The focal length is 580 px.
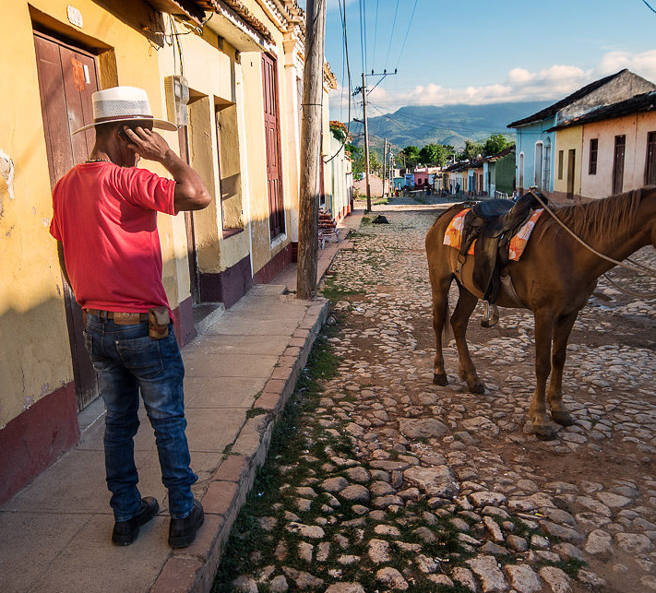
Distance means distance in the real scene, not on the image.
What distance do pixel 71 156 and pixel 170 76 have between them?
187 centimetres

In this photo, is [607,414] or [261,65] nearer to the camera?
[607,414]

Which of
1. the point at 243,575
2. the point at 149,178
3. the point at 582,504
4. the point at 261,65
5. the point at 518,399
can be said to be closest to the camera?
the point at 149,178

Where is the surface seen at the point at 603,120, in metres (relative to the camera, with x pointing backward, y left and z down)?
(-20.21, -9.59, -6.12)

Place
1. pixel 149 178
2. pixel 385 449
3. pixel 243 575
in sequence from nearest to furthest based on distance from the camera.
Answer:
pixel 149 178 < pixel 243 575 < pixel 385 449

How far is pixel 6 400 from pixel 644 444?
3.94 m

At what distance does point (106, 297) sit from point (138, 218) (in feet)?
1.13

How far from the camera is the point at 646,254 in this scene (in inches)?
456

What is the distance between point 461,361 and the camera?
16.8 ft

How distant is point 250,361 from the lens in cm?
526

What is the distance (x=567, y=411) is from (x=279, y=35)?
31.5 feet

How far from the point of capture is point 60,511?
2853 mm

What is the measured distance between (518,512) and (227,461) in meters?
1.66

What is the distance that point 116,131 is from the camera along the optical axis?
7.78 feet

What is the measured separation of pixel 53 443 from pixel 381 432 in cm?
219

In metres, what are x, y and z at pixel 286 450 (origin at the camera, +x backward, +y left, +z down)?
(-3.99, 0.28, 1.05)

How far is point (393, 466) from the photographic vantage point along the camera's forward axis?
377cm

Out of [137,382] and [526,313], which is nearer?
[137,382]

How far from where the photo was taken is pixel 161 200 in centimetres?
223

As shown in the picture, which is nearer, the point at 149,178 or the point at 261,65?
the point at 149,178

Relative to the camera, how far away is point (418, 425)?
439cm

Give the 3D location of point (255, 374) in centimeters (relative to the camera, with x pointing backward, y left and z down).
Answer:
(-488, 61, 65)

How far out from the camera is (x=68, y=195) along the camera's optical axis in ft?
7.66
